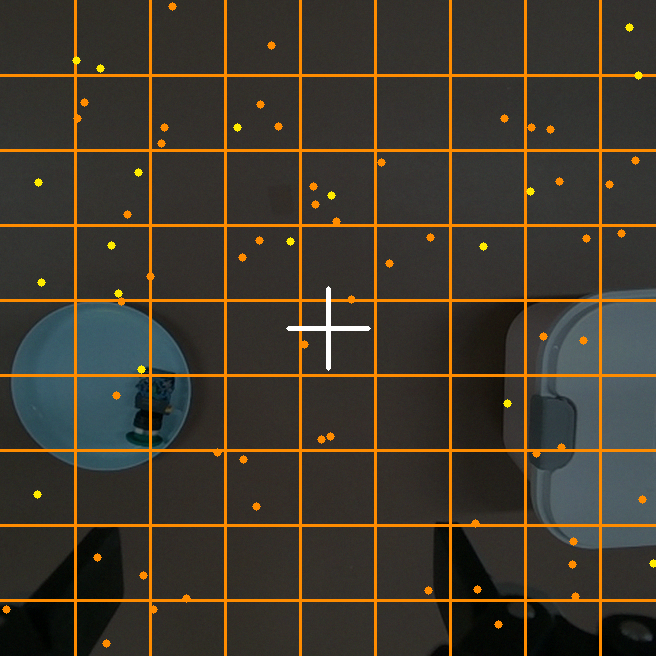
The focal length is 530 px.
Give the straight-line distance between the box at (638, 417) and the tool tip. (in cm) 40.8
